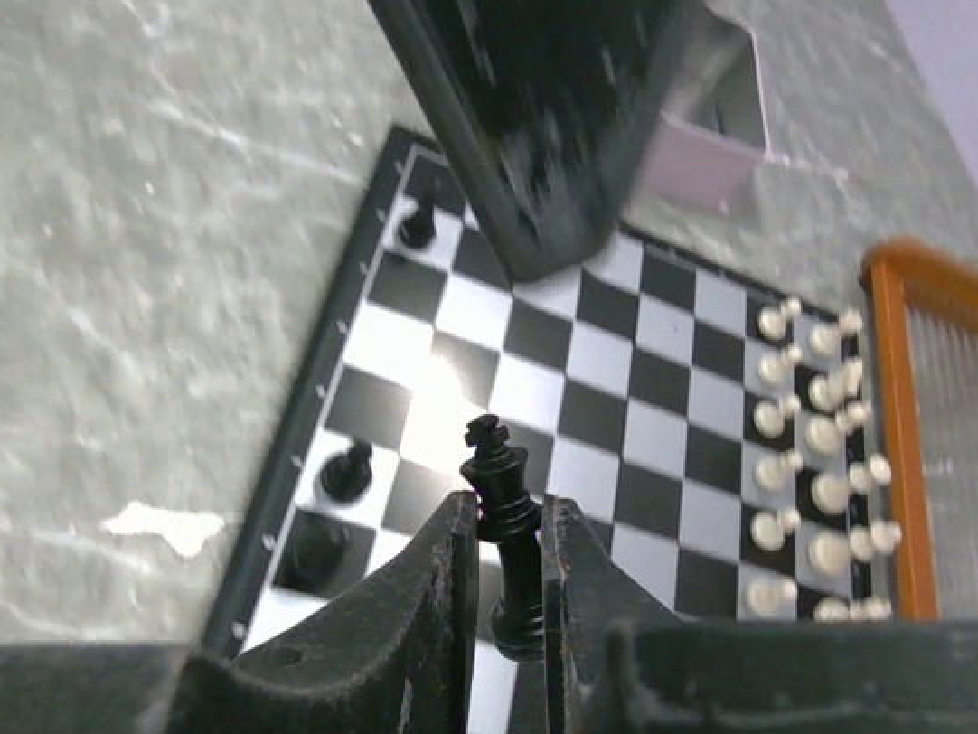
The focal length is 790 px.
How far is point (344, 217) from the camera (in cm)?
36.7
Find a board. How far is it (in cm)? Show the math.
Position in the image: (613, 340)
Opposite edges: (295, 385), (871, 593)
Size in pixels = √((871 − 295)² + (593 − 385)²) = 612 px
Actual size ≈ 28.2 cm
Depth = focal length × actual size / size in pixels = 790 × 28.2 / 612 = 36.4 cm
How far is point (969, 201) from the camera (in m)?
0.60
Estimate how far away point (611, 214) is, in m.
0.09
